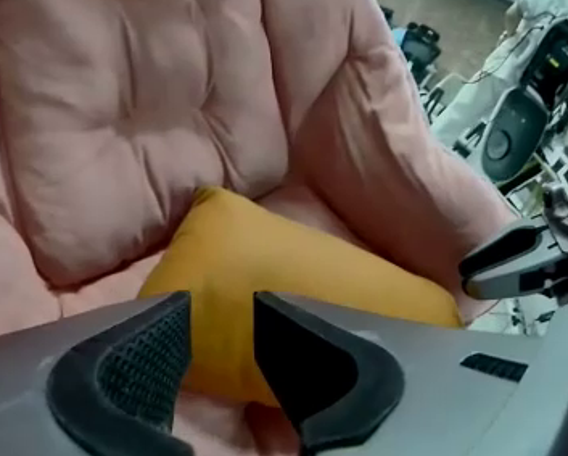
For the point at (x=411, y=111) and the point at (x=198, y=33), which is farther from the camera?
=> the point at (x=411, y=111)
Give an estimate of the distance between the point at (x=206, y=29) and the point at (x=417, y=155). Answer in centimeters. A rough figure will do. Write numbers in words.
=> thirty-one centimetres
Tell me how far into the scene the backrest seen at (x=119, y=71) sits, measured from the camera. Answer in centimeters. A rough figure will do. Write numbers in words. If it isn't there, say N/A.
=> sixteen centimetres
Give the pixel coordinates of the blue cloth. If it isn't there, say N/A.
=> N/A
